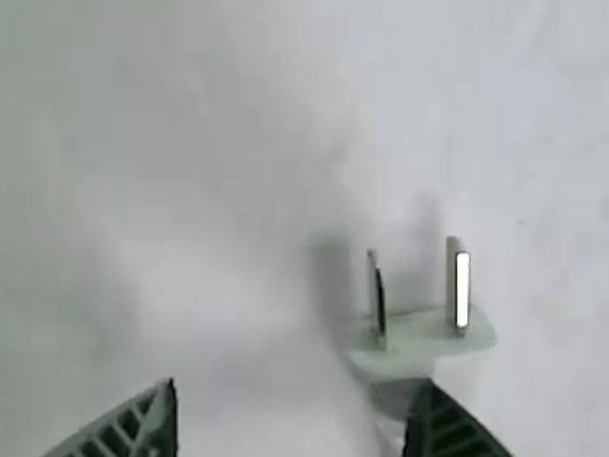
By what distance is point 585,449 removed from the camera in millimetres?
146

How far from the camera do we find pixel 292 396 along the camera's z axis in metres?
0.132

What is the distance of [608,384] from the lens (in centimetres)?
13.8

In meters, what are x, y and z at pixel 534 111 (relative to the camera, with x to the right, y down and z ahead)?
(0.031, -0.016, 0.112)

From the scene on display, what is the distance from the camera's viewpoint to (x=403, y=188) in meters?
0.116

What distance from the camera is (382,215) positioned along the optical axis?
11.8 cm

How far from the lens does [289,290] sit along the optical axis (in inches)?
4.80

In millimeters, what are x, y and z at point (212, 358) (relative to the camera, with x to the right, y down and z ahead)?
(-15, 22, 127)

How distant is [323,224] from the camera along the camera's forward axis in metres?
0.117

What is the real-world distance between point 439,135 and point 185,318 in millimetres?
48

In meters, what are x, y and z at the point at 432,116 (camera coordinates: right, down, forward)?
(0.017, -0.015, 0.111)

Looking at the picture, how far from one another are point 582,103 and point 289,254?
0.045 metres

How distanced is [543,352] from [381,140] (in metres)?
0.048

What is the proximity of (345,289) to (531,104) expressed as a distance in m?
0.037

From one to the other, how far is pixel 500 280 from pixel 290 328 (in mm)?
33

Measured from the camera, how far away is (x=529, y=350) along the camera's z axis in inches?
5.23

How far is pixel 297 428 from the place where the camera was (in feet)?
0.447
